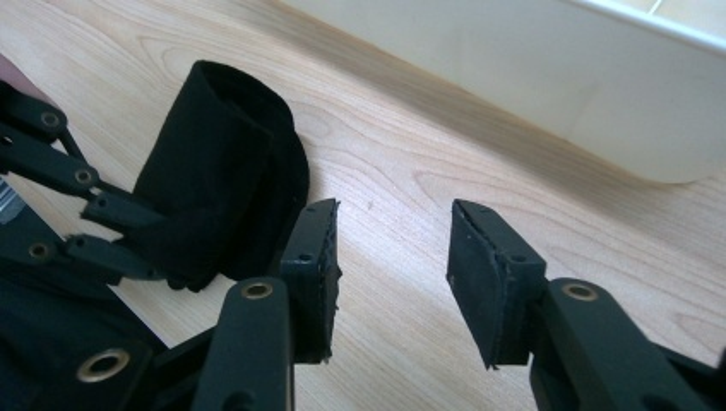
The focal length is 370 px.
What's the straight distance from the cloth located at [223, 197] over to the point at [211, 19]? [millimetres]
The distance is about 162 millimeters.
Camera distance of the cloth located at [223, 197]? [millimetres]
Approximately 162 millimeters.
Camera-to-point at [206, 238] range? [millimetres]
Somewhere near 164 millimeters.
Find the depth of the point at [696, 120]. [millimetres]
I'd estimate 123 millimeters.
